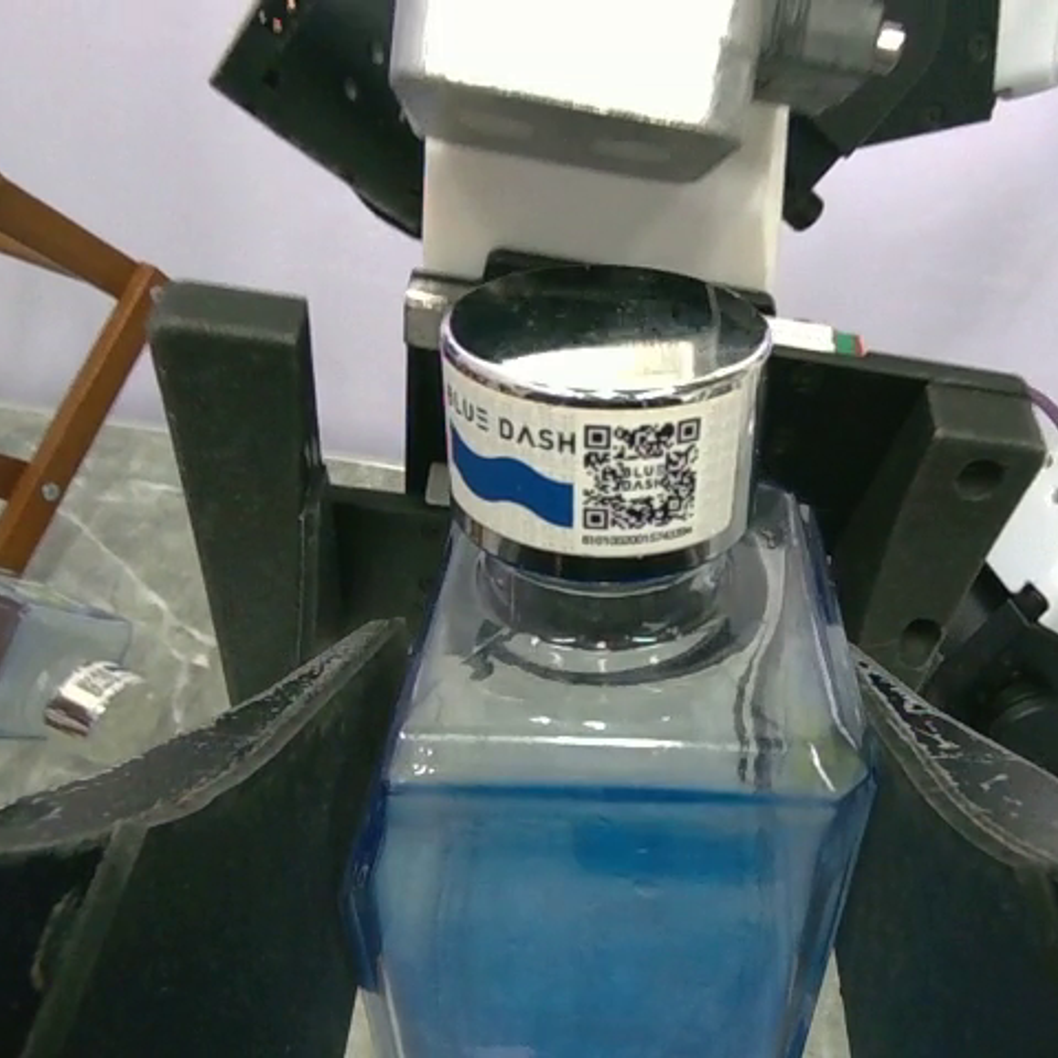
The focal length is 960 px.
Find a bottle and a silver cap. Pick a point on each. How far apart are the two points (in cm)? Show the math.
Bottle: at (609, 838), depth ~ 10.6 cm
Silver cap: at (602, 358), depth ~ 9.9 cm
Offset in the image plane ~ 5.2 cm
Depth offset = 10.6 - 9.9 = 0.7 cm
Straight-line distance = sqrt(offset in the image plane**2 + depth offset**2) = sqrt(5.2**2 + 0.7**2) = 5.2 cm
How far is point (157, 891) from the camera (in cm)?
7.1
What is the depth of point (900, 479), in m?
0.17
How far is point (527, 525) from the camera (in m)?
0.10
